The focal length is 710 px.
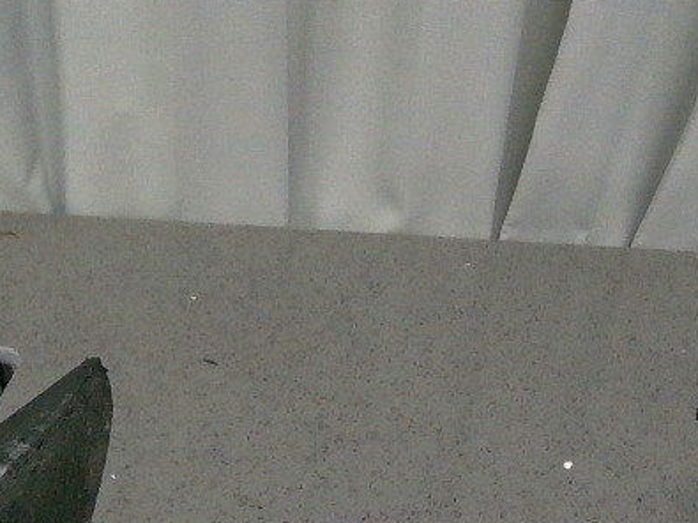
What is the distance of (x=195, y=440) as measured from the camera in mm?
440

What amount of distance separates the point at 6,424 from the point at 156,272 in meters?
0.511

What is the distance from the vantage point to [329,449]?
1.450 ft

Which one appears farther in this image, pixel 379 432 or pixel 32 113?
pixel 32 113

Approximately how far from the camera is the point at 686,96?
1.931 ft

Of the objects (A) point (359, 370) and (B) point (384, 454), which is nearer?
(B) point (384, 454)

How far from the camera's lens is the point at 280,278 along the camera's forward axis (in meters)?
0.586

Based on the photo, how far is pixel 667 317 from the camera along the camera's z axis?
584mm

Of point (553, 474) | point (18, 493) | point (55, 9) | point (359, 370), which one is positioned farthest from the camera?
point (55, 9)

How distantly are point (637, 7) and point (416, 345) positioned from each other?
306mm

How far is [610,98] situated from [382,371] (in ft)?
0.964

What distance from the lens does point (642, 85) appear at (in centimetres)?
58.2

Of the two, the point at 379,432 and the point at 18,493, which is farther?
the point at 379,432

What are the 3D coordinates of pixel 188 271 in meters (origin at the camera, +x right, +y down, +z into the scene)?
(-0.134, 0.008, 0.584)

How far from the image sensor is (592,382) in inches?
20.09

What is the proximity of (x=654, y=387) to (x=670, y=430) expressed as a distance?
0.133ft

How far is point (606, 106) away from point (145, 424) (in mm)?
434

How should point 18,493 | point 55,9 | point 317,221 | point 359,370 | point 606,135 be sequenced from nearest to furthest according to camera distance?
1. point 18,493
2. point 359,370
3. point 55,9
4. point 606,135
5. point 317,221

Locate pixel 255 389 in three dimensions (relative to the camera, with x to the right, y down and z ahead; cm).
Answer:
(-6.4, 8.7, 47.9)

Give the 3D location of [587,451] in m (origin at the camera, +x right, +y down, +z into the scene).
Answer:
(0.153, 0.122, 0.456)

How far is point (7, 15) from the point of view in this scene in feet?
1.844

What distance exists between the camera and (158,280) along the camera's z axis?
22.53 inches

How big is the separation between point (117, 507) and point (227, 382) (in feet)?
0.377
